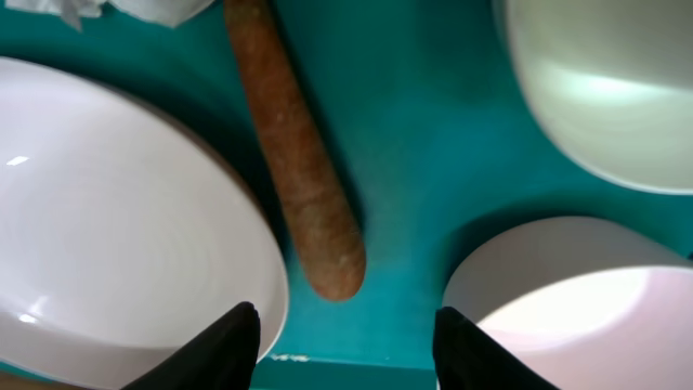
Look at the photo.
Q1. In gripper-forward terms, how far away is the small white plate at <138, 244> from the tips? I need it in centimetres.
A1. 6.9 cm.

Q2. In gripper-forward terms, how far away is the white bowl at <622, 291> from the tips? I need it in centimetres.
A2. 6.2 cm.

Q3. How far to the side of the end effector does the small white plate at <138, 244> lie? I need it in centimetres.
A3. About 10.0 cm to the left.

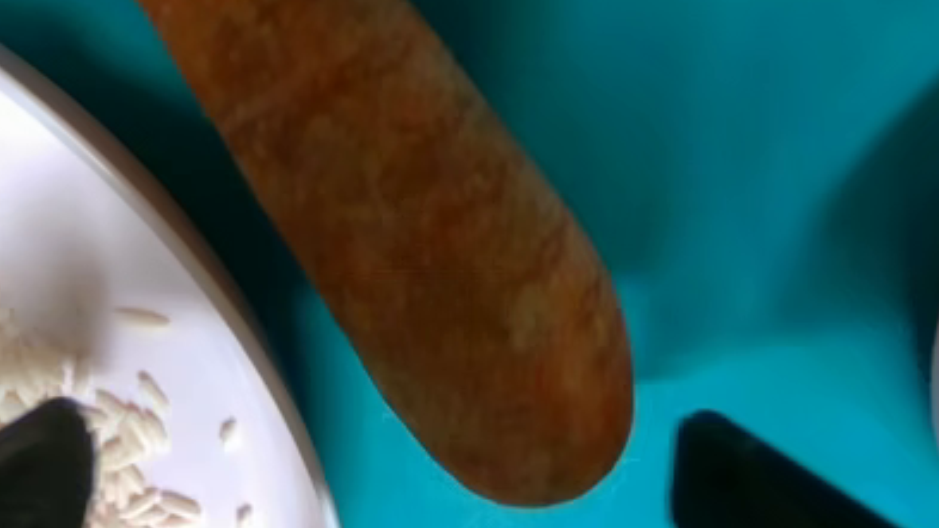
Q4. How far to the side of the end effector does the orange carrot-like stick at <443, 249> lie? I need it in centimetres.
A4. About 0.6 cm to the right.

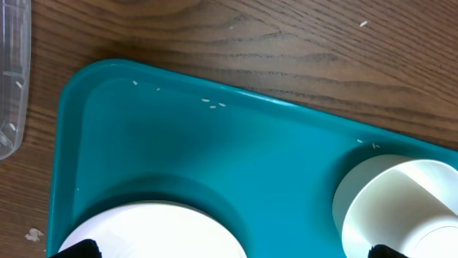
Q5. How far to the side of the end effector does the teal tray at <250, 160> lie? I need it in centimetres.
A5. About 1.4 cm to the right.

